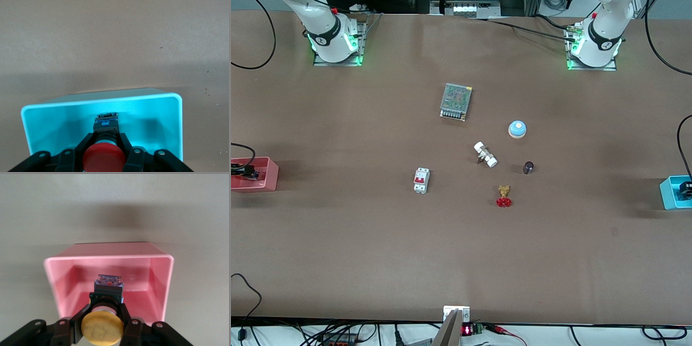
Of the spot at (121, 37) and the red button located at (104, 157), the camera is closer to the red button located at (104, 157).
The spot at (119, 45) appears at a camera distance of 17.9 cm.
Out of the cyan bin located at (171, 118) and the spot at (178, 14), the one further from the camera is the spot at (178, 14).
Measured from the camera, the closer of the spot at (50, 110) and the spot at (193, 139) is the spot at (50, 110).
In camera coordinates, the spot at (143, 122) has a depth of 19.3 cm.
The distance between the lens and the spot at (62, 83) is 19.1 cm.
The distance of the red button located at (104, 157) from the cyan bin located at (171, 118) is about 7.4 cm.
